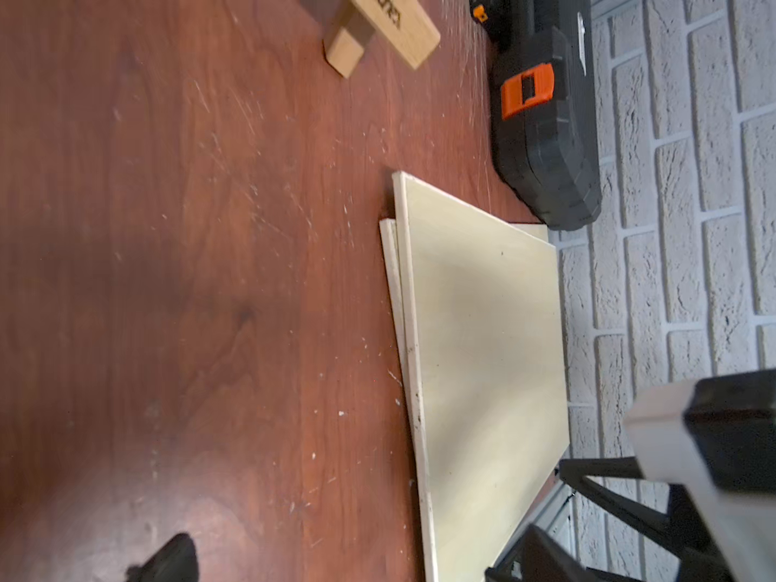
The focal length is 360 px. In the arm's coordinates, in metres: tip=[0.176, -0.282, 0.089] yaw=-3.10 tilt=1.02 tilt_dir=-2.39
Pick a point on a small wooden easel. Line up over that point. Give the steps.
Small wooden easel: at (345, 44)
Spot straight below the gripper: (208, 488)
Error right in the picture ≈ 0.062 m
Error up in the picture ≈ 0.216 m
Picture right, in the arm's axes = (cos(yaw), sin(yaw)) = (cos(-3.10), sin(-3.10)) = (-0.999, -0.042)
Picture up, in the arm's axes = (-sin(yaw), cos(yaw)) = (0.042, -0.999)
Move = error right * picture right + error up * picture up = 0.062 * (-0.999, -0.042) + 0.216 * (0.042, -0.999) = (-0.053, -0.218) m
New position = tip + move = (0.176, -0.282) + (-0.053, -0.218) = (0.123, -0.500) m
Distance to move = sqrt((-0.053)^2 + (-0.218)^2) = 0.224 m
Already lined up (within 0.02 m)? 0.224 >= 0.02, so no
